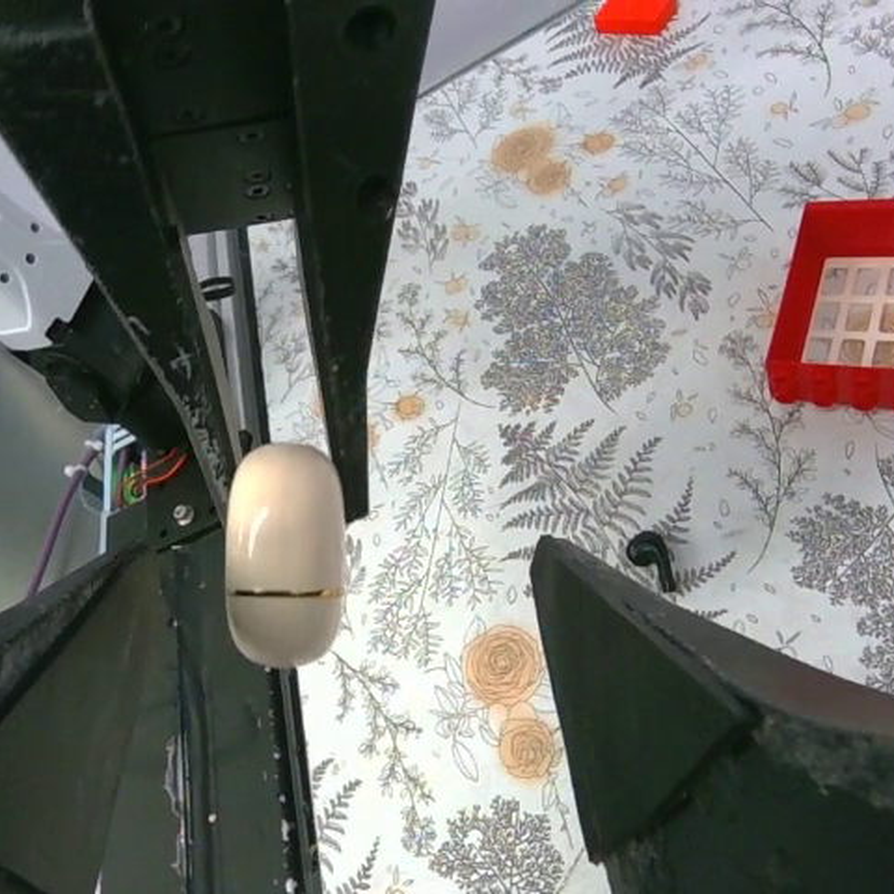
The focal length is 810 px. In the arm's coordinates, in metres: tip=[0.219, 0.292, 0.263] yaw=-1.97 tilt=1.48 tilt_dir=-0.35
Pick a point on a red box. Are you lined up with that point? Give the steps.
Red box: at (826, 362)
Going straight down, the gripper lands at: (344, 555)
Offset right in the image ≈ 0.121 m
Offset up in the image ≈ 0.163 m
Image right, in the arm's axes = (cos(yaw), sin(yaw)) = (cos(-1.97), sin(-1.97)) = (-0.389, -0.921)
Image up, in the arm's axes = (-sin(yaw), cos(yaw)) = (0.921, -0.389)
Move = offset right * image right + offset up * image up = 0.121 * (-0.389, -0.921) + 0.163 * (0.921, -0.389) = (0.103, -0.175) m
Target = tip + move = (0.219, 0.292) + (0.103, -0.175) = (0.322, 0.117) m
Length of the move = sqrt(0.103^2 + (-0.175)^2) = 0.203 m
Lined up (within 0.02 m)? 0.203 >= 0.02, so no
